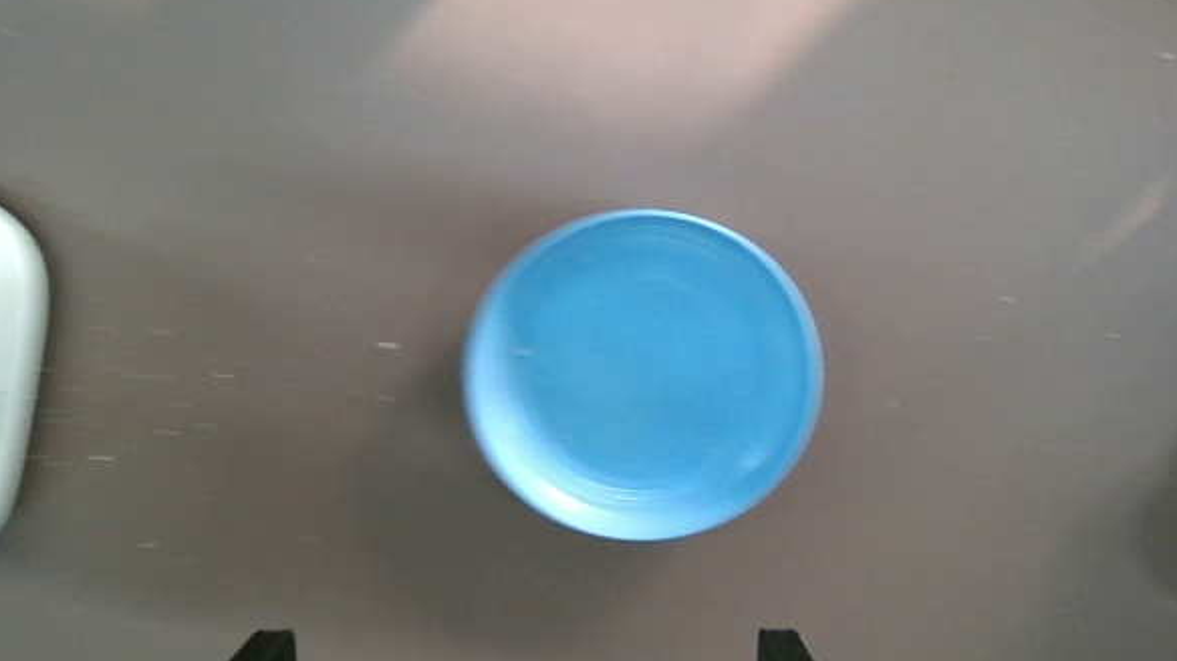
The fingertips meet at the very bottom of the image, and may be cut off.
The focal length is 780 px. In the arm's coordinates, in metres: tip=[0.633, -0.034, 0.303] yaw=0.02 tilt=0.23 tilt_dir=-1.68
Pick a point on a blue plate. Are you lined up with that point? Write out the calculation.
Blue plate: at (643, 373)
Going straight down, the gripper lands at: (575, 296)
Error right in the image ~ 0.039 m
Error up in the image ~ -0.048 m
Image right, in the arm's axes = (cos(yaw), sin(yaw)) = (cos(0.02), sin(0.02)) = (1.000, 0.020)
Image up, in the arm's axes = (-sin(yaw), cos(yaw)) = (-0.020, 1.000)
Move = error right * image right + error up * image up = 0.039 * (1.000, 0.020) + (-0.048) * (-0.020, 1.000) = (0.040, -0.047) m
Target = tip + move = (0.633, -0.034) + (0.040, -0.047) = (0.673, -0.081) m
Length of the move = sqrt(0.040**2 + (-0.047)**2) = 0.062 m
Lined up (within 0.02 m)? 0.062 >= 0.02, so no
